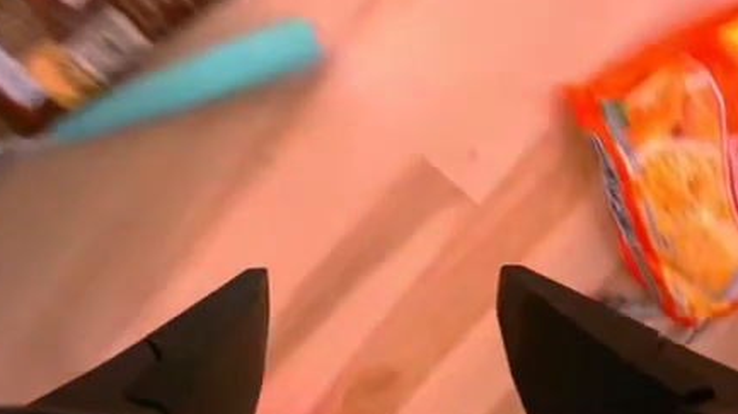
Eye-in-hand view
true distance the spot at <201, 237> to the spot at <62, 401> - 0.186 meters
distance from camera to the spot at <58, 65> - 0.186 meters
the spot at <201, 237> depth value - 0.238 meters
